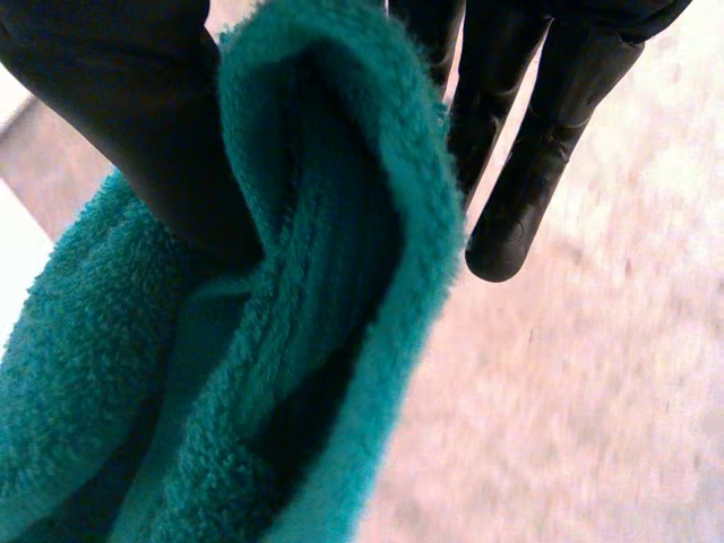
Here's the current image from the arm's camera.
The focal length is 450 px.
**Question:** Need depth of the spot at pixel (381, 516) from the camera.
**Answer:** around 60.1 centimetres

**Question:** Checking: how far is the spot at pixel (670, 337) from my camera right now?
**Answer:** around 55.3 centimetres

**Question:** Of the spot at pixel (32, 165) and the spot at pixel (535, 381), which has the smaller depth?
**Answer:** the spot at pixel (535, 381)

